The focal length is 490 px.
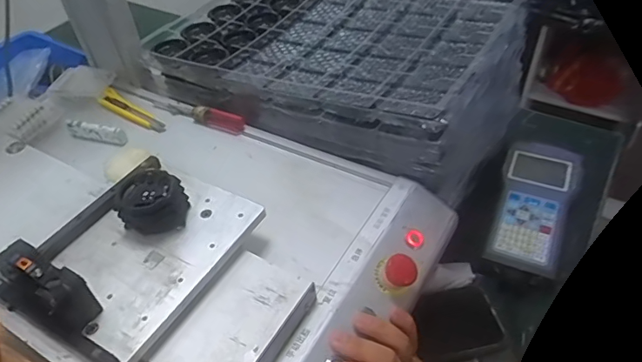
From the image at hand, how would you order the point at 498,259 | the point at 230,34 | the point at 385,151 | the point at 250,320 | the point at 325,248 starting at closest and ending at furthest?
the point at 250,320
the point at 325,248
the point at 385,151
the point at 498,259
the point at 230,34

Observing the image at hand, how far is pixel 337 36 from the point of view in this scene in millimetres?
626

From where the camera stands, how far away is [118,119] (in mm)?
619

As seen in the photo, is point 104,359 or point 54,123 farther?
point 54,123

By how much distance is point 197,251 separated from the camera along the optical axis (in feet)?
1.37

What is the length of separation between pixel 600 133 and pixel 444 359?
0.47 metres

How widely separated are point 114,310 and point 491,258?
415 mm

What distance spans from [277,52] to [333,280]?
32.7cm

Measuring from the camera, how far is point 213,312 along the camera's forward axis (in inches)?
15.33

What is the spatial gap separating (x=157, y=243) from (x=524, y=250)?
0.42 m

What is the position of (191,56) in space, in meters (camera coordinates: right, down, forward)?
(-0.168, -0.163, 0.637)

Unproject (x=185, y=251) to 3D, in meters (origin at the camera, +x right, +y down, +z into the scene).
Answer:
(-0.116, 0.061, 0.418)

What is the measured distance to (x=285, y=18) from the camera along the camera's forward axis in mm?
681

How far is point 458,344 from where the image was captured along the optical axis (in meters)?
0.52

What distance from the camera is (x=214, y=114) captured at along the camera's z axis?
0.60 metres

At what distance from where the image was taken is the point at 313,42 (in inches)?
24.68

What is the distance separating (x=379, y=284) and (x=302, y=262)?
7.3 centimetres

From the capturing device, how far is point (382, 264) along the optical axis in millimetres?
445

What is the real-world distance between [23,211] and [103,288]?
0.548ft

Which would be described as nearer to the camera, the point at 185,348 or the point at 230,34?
the point at 185,348

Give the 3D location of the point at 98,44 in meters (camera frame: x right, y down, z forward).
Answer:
(-0.302, -0.185, 0.663)

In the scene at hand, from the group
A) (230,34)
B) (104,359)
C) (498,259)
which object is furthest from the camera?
(230,34)

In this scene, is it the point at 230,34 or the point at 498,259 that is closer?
the point at 498,259
